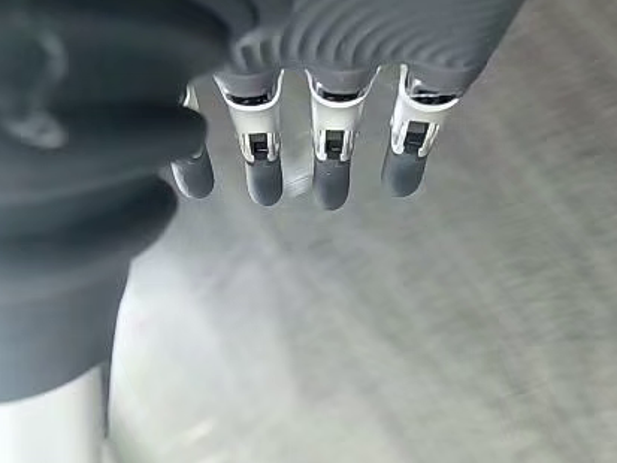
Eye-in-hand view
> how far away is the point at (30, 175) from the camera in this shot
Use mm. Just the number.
49
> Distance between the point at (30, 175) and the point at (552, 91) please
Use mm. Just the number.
662
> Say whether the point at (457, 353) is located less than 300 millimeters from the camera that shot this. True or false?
false
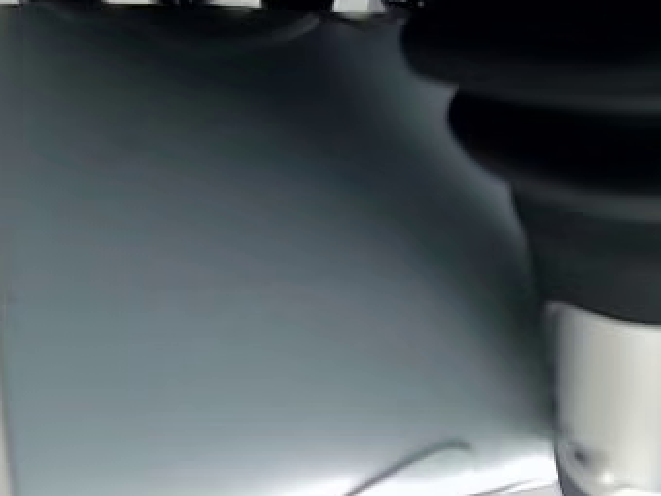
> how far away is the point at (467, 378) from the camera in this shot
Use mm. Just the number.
87
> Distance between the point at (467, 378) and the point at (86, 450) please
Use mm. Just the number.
52
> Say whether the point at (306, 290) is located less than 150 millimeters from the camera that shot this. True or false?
true
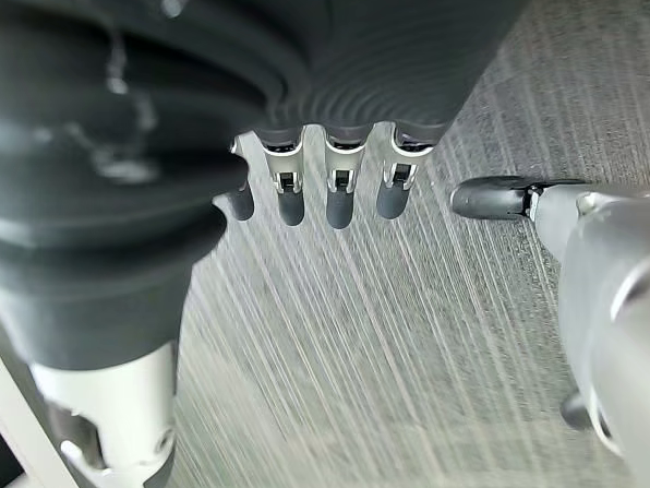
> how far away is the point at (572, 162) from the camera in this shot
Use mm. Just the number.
530
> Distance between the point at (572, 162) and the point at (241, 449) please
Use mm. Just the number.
988
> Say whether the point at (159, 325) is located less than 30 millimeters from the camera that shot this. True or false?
false
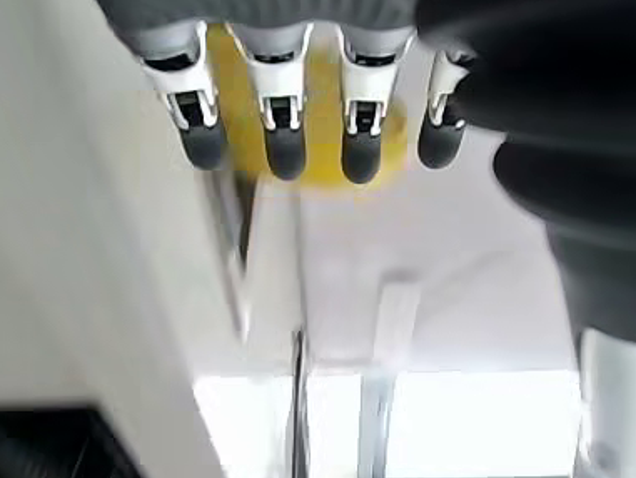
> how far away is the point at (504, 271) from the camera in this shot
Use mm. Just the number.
868
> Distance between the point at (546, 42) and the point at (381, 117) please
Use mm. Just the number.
104
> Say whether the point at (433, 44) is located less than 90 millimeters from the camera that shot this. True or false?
true
